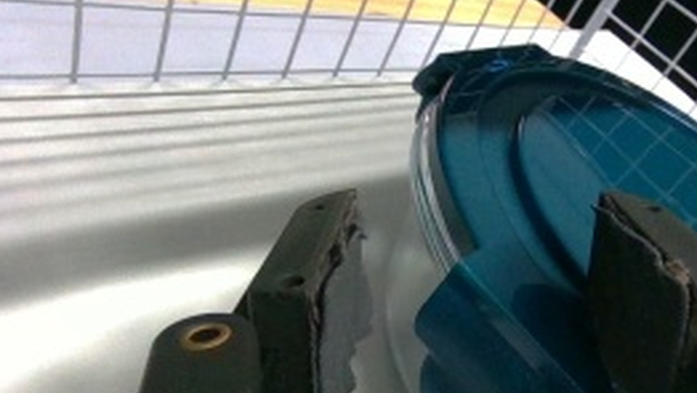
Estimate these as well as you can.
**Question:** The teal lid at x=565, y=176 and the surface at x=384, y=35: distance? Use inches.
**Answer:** roughly 8.2 inches

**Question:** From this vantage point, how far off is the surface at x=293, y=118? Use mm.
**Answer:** roughly 223 millimeters

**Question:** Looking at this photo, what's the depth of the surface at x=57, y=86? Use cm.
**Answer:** roughly 19.4 centimeters

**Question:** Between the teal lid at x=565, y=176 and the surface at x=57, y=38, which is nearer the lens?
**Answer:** the teal lid at x=565, y=176

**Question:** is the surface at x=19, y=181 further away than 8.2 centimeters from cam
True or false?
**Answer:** true

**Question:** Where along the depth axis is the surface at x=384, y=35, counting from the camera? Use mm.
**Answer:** roughly 313 millimeters

